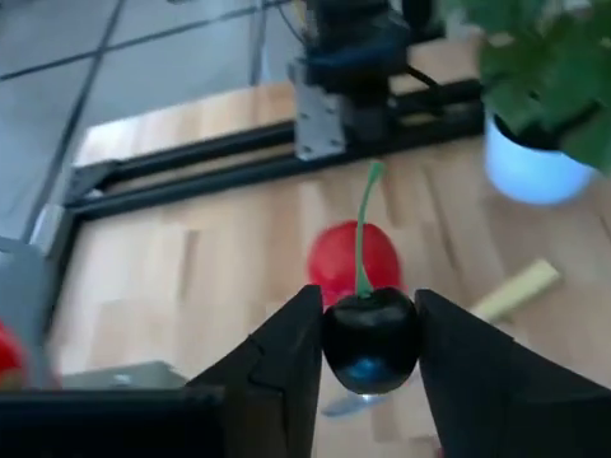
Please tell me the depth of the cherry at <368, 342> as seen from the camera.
~9.2 centimetres

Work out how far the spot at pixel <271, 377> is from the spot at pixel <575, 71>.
~23.9 centimetres

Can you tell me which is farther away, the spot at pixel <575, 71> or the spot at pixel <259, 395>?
the spot at pixel <575, 71>

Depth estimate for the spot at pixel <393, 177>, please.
~42.7 centimetres

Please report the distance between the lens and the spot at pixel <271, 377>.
~6.2 centimetres

